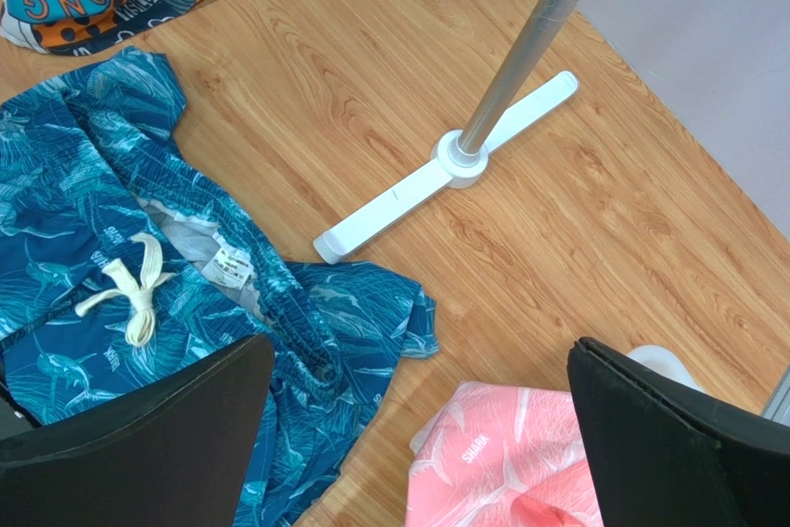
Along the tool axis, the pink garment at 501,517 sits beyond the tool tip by 2.3 cm.
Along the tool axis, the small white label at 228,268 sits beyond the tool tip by 21.3 cm.
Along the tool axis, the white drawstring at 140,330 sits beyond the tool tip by 13.9 cm.
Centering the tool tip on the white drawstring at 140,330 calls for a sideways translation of 21.1 cm to the left.
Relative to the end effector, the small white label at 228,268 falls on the left.
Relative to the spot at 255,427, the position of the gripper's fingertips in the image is higher.
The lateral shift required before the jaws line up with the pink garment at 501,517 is 5.9 cm to the right.
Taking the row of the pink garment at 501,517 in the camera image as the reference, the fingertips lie above it.
